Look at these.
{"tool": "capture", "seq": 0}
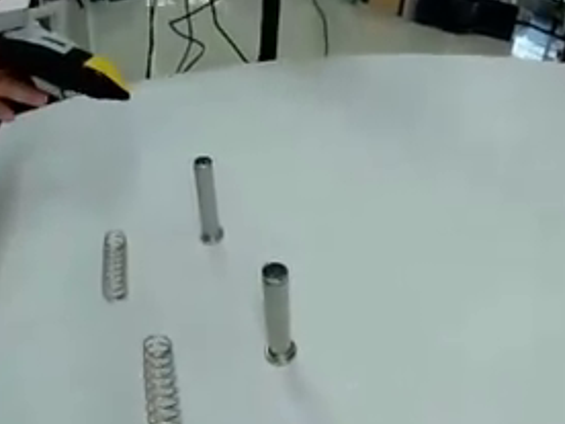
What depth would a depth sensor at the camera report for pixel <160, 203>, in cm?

35.2

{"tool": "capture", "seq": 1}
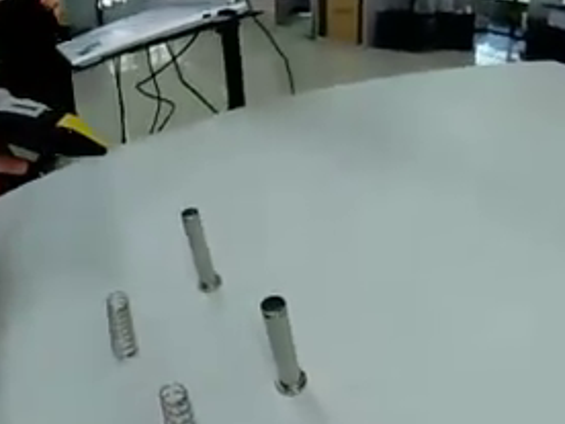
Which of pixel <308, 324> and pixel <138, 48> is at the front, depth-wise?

pixel <308, 324>

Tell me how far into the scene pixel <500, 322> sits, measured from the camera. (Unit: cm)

24.9

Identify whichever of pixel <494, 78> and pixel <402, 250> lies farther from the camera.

pixel <494, 78>

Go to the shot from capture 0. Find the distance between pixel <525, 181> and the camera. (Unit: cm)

40.7

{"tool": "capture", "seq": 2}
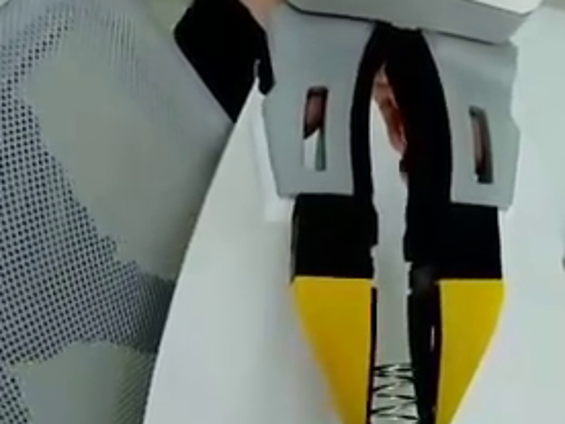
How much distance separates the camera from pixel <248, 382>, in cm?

21.8

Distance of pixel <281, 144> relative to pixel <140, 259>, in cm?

18.4

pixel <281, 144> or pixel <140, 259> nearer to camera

pixel <281, 144>

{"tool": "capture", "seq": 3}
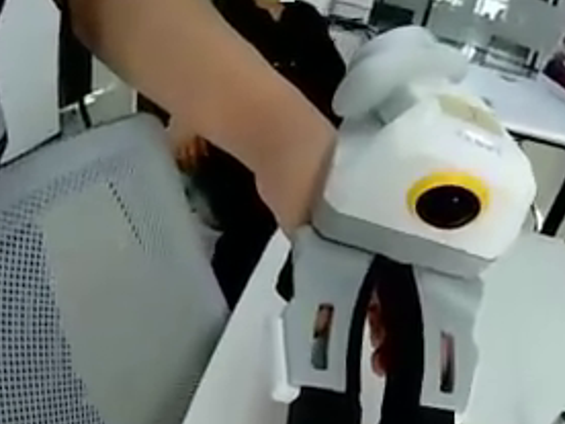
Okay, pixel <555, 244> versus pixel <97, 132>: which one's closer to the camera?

pixel <97, 132>

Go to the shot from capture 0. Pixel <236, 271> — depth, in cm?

28.0

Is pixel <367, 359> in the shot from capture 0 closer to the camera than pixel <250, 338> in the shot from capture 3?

Yes.

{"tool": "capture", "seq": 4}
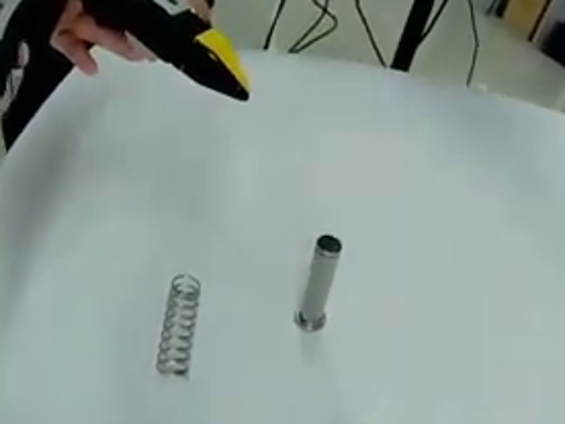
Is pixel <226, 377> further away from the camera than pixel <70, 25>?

No.

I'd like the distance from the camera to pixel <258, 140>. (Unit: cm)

38.1

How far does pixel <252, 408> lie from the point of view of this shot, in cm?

19.0

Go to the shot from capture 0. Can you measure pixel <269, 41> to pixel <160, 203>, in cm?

75.2

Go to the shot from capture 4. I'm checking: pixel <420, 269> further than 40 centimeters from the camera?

No.

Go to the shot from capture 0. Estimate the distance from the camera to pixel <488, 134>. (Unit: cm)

50.9

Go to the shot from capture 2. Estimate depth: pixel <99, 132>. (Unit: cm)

24.8

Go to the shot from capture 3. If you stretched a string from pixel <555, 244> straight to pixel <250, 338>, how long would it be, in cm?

52.0

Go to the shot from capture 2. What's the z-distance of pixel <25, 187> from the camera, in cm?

21.0

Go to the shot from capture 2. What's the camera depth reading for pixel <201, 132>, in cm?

32.3

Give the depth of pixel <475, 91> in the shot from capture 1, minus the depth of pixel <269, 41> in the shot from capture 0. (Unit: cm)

-20.7

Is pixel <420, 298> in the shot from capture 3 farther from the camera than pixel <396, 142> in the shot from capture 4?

No.

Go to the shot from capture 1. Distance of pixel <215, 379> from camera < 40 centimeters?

Yes.

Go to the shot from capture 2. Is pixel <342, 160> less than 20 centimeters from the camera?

Yes.

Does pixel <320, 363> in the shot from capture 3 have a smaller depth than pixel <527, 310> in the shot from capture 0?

Yes.

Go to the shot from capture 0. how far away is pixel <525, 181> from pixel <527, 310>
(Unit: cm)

21.2

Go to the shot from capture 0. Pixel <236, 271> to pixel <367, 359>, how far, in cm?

10.5

